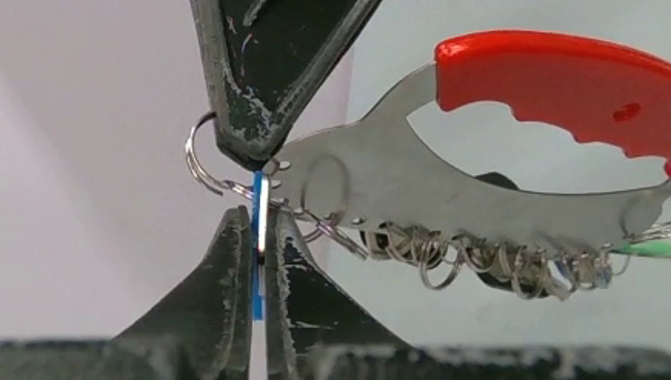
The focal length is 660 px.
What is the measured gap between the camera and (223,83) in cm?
16.2

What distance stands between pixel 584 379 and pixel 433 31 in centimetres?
72.7

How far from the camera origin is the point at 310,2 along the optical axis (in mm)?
173

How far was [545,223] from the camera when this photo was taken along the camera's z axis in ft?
0.615

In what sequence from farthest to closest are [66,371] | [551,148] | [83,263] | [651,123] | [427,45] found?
[427,45] → [83,263] → [551,148] → [651,123] → [66,371]

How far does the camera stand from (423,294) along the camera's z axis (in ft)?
2.065

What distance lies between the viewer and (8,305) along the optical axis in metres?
0.628

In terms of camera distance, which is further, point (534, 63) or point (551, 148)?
point (551, 148)

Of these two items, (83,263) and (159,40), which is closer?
(83,263)

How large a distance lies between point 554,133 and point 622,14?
0.328ft

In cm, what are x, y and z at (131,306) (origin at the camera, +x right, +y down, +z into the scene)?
(-21.5, 12.2, 68.6)

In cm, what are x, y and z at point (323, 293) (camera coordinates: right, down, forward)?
(-0.2, 1.5, 9.8)

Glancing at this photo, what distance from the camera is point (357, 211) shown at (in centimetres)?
16.8

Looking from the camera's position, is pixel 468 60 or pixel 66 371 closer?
pixel 66 371

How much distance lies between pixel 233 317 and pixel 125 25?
2.402 ft

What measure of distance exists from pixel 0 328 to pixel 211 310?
24.60 inches

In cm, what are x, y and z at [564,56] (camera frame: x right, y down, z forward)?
(5.2, -3.1, 15.4)

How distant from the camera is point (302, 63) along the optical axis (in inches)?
6.64

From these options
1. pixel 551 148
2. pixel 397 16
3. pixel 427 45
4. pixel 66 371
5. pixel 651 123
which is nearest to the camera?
pixel 66 371

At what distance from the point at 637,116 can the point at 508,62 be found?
4.5cm

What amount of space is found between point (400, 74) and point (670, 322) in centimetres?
43.1

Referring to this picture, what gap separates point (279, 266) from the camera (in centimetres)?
10.8

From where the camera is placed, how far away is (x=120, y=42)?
0.741m
